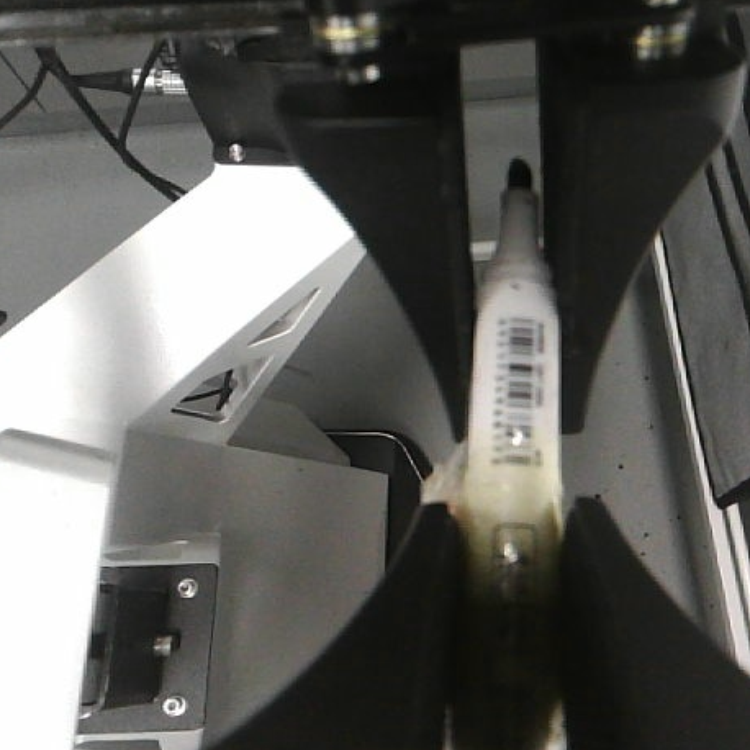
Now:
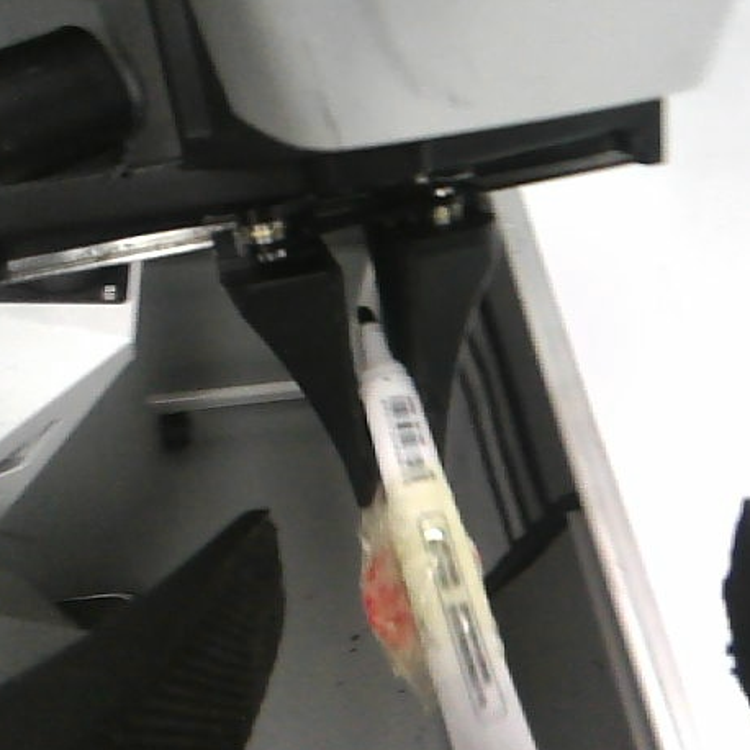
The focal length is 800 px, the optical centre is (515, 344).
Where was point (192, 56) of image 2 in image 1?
out of view
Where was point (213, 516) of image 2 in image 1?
hidden
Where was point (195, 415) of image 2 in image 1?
hidden
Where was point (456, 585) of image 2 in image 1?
moved
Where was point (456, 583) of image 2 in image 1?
moved
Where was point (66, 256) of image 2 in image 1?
moved
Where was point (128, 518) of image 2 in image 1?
[390, 363]
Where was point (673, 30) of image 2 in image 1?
out of view
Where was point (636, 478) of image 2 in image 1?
out of view
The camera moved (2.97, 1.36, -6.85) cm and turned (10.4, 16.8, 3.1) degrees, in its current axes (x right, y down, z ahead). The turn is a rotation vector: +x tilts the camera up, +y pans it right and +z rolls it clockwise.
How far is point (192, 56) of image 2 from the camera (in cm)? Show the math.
Same point in image 1: out of view, so can't triangulate
Depth: about 14.5 cm
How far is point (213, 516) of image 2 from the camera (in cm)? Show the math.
Same point in image 1: hidden, so can't triangulate
Depth: about 122.0 cm
